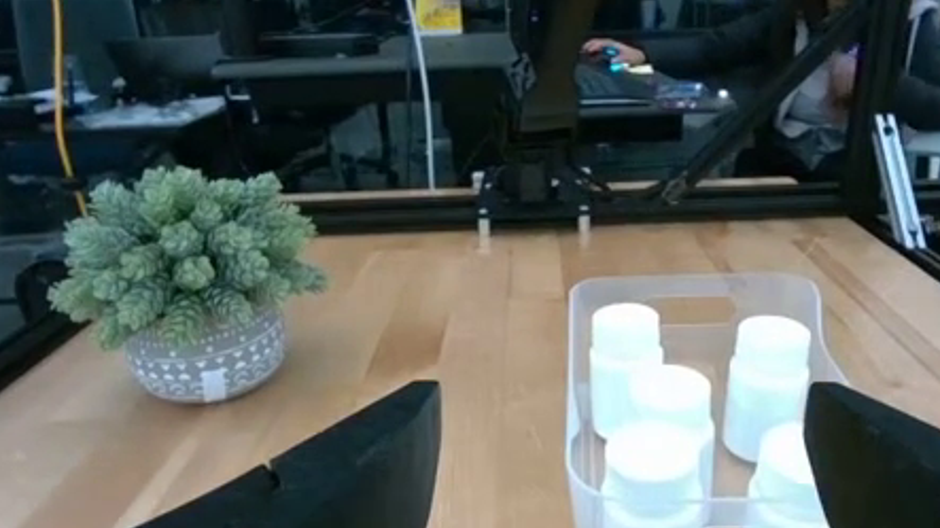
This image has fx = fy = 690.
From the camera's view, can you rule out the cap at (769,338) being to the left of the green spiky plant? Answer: yes
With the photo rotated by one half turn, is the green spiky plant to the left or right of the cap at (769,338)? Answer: right
